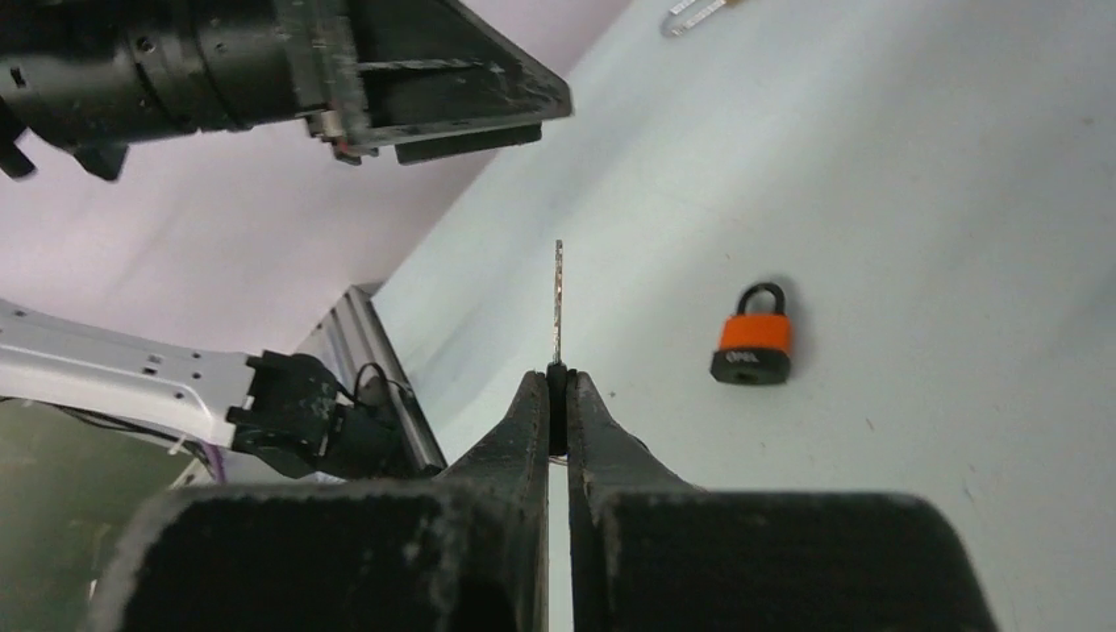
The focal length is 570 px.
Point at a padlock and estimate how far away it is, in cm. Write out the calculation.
Position in the image: (753, 349)
Edges: (723, 332), (791, 335)
Size in pixels = √((791 - 723)² + (335 - 332)²) = 68 px
True size ≈ 4.1 cm
Distance from the camera = focal length × true size / size in pixels = 570 × 4.1 / 68 = 34.4 cm
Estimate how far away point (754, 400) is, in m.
0.355
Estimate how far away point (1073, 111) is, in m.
0.323
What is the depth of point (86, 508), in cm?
159.5
